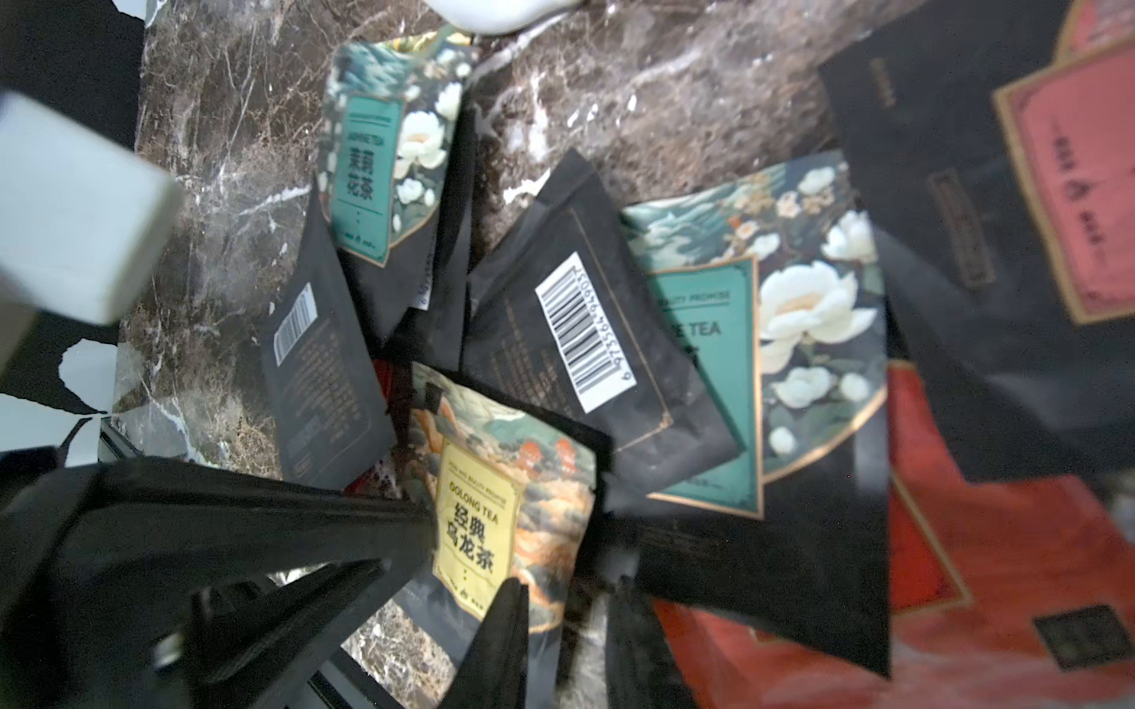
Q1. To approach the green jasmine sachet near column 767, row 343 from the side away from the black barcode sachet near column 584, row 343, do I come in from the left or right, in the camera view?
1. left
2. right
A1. 2

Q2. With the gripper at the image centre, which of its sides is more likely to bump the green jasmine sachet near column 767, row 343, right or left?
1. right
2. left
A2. 1

